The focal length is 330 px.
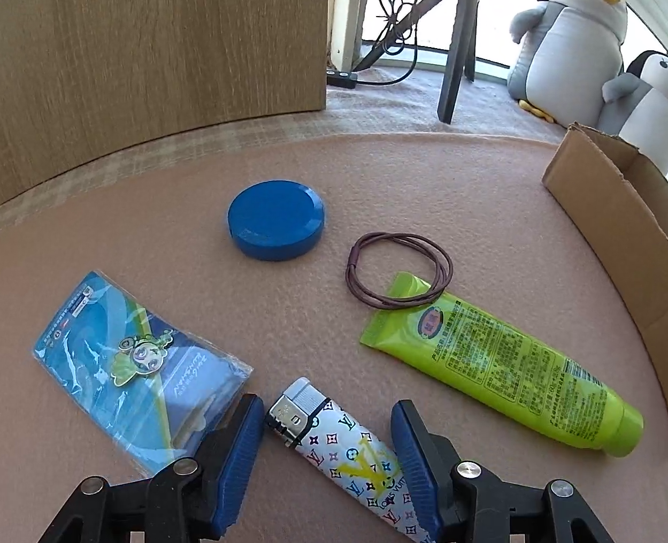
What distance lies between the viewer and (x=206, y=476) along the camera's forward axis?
0.218 feet

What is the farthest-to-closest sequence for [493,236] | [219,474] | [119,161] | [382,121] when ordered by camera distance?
[382,121] > [119,161] > [493,236] > [219,474]

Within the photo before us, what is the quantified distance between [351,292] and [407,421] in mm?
70

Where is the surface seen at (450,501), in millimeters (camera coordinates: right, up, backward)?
(29, -54, -61)

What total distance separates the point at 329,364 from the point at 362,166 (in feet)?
0.450

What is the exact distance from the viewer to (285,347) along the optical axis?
0.134 m

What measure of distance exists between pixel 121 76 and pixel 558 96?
1.577 ft

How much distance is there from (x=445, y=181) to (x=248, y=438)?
19.9 centimetres

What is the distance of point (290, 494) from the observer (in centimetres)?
9.9

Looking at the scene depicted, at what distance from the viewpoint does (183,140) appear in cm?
22.7

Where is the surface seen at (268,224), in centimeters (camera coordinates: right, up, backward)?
(-3.2, 2.3, -15.9)

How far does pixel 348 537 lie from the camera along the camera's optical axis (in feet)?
0.296

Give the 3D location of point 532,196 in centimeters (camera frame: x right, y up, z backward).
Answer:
(15.6, 6.5, -22.3)

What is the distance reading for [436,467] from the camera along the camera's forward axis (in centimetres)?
7.2

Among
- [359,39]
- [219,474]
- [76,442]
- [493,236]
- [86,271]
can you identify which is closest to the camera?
[219,474]

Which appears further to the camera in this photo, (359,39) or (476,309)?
(359,39)

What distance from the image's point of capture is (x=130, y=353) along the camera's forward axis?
118 millimetres

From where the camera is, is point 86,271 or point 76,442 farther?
point 86,271

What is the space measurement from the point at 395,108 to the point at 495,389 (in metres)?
0.259

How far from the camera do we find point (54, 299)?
13.7 cm

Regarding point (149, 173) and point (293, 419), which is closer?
point (293, 419)

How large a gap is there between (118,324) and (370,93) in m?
0.299

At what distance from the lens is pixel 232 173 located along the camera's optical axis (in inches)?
7.88
